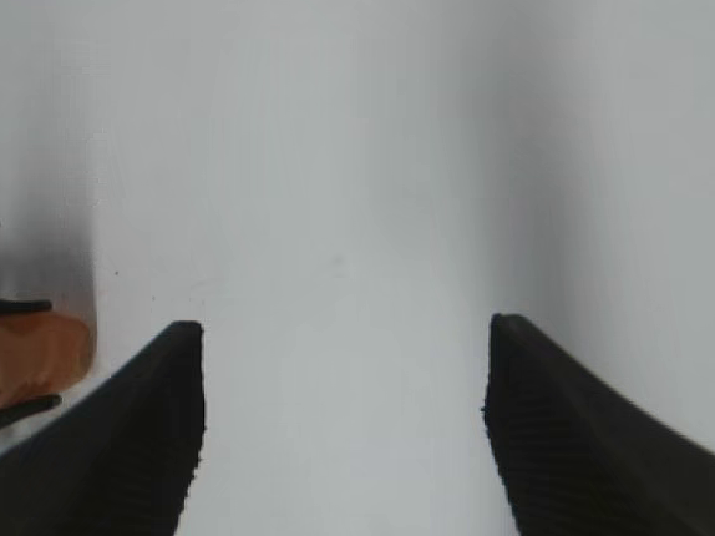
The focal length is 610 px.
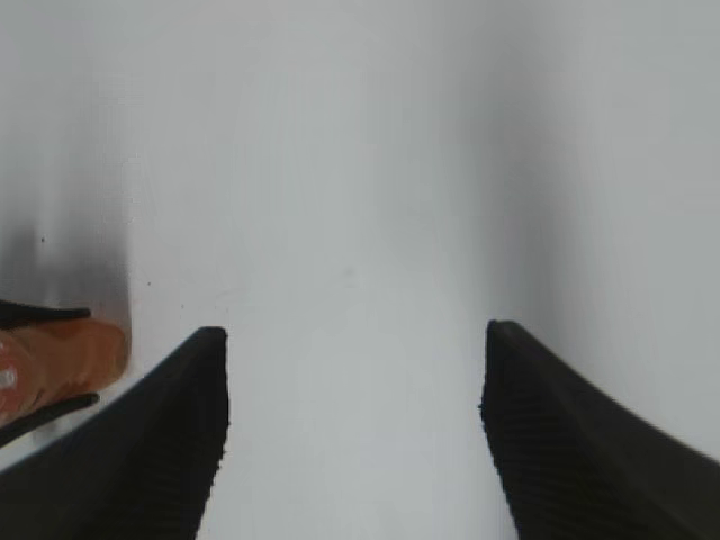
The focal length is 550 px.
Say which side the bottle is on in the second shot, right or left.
left
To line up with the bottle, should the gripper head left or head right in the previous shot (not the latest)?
left
